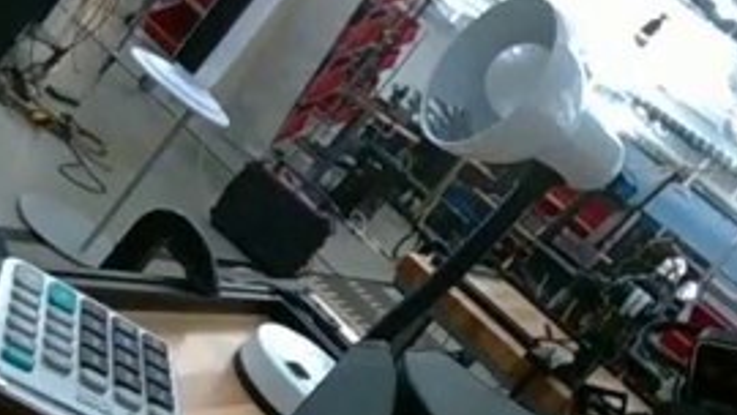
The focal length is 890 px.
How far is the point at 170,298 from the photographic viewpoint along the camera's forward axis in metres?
0.668

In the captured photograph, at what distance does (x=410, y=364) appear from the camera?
9.9 cm

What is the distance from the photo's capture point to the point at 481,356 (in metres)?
1.831

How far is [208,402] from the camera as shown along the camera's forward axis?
589 mm

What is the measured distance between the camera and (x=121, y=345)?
0.503 meters

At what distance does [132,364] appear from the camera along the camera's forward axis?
0.493m

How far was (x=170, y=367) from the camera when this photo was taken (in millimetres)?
526

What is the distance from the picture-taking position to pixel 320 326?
858 mm
